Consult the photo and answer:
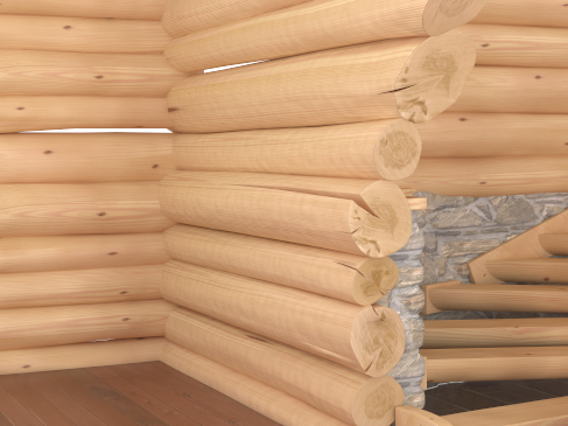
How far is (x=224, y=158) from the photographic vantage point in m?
7.96

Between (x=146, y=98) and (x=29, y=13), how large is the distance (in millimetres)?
1236

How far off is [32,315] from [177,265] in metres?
1.29

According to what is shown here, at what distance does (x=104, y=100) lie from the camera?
8629 millimetres

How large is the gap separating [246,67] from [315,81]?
124 cm

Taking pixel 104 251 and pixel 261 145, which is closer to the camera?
pixel 261 145

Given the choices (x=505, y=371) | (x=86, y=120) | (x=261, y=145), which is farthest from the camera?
(x=86, y=120)

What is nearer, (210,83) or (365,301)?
(365,301)

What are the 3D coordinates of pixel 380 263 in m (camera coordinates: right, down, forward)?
(0.57, 0.30, 6.27)

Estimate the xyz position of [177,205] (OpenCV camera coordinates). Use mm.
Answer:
(-862, -56, 8378)

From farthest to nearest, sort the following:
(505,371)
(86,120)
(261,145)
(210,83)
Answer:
(86,120) → (210,83) → (261,145) → (505,371)

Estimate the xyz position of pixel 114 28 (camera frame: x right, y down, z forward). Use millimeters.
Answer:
(-1421, -1555, 8581)

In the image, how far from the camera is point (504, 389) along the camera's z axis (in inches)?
316

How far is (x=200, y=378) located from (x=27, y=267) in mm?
1690

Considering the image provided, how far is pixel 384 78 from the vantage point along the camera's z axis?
5945 millimetres

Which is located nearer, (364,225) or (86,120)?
(364,225)

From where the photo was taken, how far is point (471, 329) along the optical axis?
24.1ft

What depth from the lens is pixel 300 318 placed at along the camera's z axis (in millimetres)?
6693

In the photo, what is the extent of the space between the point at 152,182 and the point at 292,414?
9.33 feet

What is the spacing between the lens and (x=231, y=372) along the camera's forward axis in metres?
7.80

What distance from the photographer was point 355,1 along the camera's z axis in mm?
6078

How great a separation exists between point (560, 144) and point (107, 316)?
3.91 meters

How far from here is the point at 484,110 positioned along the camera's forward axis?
26.6 ft
